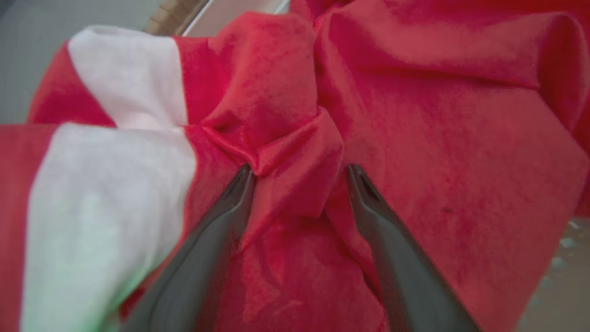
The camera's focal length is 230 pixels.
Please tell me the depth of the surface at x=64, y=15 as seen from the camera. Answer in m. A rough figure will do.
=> Approximately 0.28 m
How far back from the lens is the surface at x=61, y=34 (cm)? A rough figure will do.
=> Approximately 28 cm
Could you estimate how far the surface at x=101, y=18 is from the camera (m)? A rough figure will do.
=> Approximately 0.28 m
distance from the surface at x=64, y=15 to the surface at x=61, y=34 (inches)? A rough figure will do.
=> Approximately 1 in
